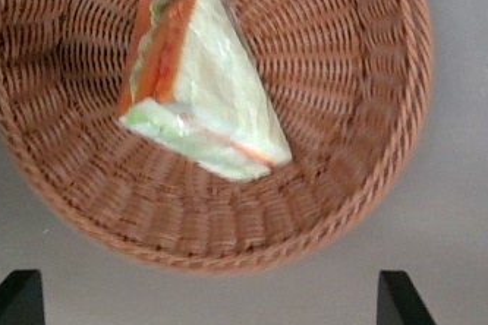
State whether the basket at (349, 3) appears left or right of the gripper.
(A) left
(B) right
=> B
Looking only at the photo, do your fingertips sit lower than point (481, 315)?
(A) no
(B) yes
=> A
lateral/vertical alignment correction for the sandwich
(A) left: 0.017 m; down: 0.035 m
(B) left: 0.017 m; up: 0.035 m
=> B
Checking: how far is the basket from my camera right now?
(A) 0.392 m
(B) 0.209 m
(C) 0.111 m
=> A
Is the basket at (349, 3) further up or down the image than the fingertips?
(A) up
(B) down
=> A
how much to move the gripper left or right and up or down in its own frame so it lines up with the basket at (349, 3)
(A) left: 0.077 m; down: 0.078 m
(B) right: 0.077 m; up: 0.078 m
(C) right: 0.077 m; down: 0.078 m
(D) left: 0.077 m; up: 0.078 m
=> B
